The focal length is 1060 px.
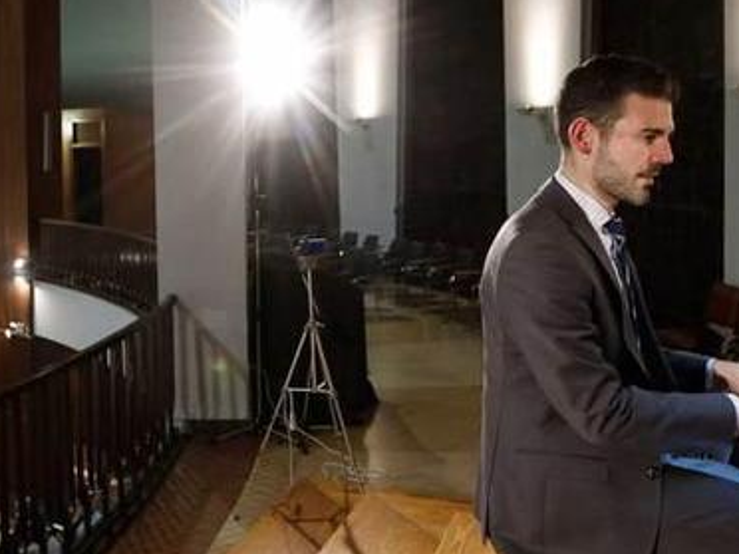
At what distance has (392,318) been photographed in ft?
40.5

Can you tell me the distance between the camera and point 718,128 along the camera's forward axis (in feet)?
30.5

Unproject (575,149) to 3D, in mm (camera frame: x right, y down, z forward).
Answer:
(463, -290, 2565)

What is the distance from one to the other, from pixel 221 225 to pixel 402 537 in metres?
3.68

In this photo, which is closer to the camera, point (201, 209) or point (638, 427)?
point (638, 427)

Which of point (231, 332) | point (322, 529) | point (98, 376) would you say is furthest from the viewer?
point (231, 332)

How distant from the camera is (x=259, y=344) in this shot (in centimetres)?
752

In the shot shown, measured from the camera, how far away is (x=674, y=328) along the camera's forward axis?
9.13 metres

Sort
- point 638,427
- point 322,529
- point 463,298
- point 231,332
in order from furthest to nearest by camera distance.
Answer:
point 463,298
point 231,332
point 322,529
point 638,427

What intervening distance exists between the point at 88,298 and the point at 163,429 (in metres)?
4.91

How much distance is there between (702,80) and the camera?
372 inches

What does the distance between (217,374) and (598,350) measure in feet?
17.4

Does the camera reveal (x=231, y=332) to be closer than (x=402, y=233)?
Yes

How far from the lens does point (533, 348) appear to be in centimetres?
235

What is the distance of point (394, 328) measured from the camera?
11.6 meters

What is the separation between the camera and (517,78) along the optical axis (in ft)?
37.5

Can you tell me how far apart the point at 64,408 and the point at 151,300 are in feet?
14.6

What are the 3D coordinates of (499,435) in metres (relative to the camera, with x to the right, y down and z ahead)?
(0.29, 0.37, 2.52)

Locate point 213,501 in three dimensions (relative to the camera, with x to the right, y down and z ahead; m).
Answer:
(-0.86, 1.25, 5.80)

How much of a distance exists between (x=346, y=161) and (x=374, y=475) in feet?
32.1

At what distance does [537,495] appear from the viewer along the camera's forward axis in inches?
97.1

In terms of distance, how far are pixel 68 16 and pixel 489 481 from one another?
16.6 metres
